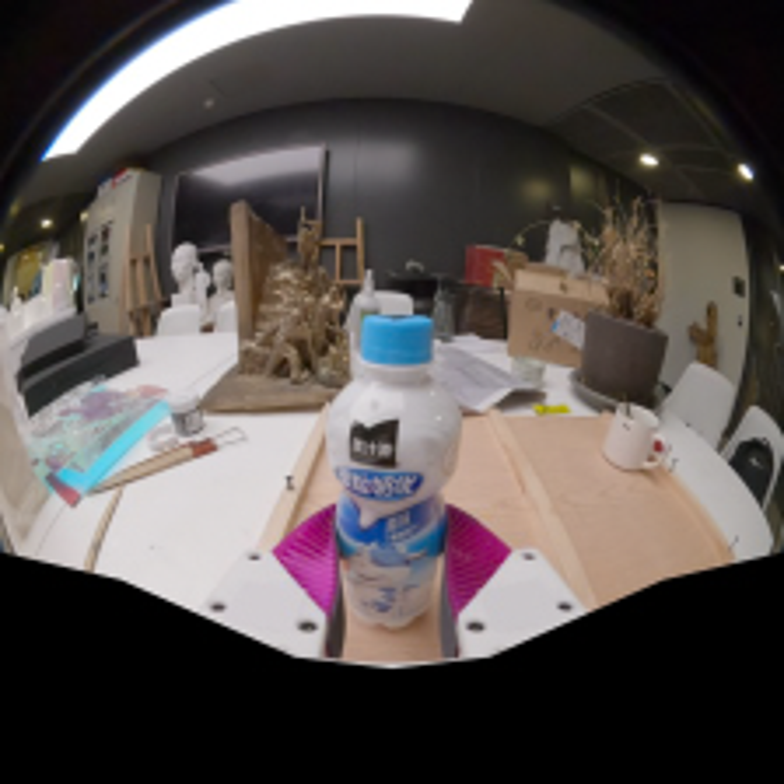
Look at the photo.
Q: If I poke the dark pot seen at column 621, row 362 on its right side, will it slide toward the centre of the photo?
A: no
B: yes
A: B
Q: Suppose the image is mirrored across its horizontal midline. Is the dark pot seen at column 621, row 362 then right or left of centre?
A: right
B: left
A: A
